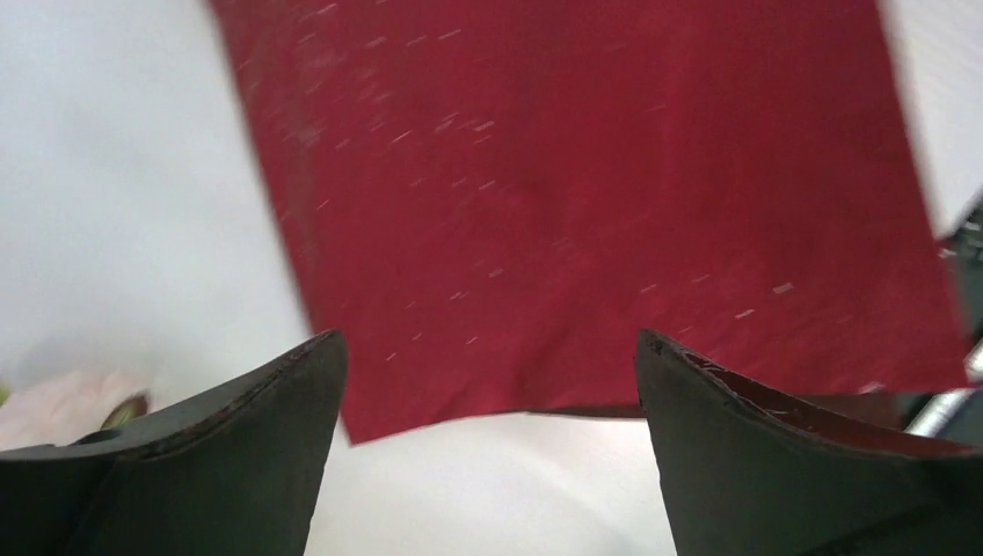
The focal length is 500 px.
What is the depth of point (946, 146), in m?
0.257
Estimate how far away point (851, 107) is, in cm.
25.7
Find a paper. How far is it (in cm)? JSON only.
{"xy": [580, 197], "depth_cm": 26.8}
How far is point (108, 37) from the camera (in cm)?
27.0
